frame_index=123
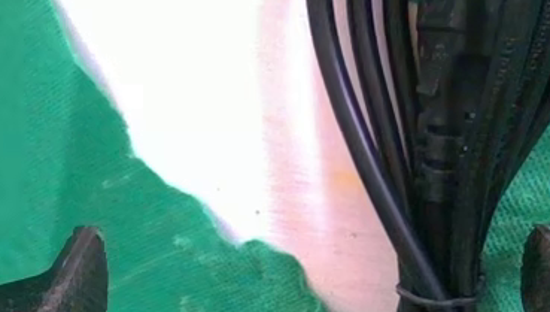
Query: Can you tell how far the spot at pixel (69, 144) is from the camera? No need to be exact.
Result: 8 inches
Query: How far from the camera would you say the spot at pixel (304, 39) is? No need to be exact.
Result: 7 inches
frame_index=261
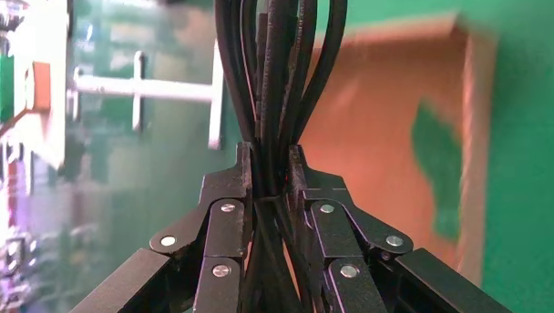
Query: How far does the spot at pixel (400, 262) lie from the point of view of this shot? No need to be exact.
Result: 4 inches
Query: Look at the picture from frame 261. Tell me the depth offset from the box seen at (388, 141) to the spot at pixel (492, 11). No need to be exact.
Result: -2 inches
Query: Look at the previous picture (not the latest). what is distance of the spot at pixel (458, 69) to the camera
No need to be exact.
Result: 5 inches
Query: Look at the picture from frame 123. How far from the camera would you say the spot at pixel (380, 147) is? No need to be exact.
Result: 6 inches
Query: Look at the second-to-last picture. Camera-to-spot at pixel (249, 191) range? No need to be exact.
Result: 7 inches
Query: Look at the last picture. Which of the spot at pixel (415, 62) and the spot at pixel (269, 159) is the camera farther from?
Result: the spot at pixel (415, 62)
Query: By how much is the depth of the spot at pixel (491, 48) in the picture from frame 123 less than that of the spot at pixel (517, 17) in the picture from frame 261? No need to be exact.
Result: 4 inches
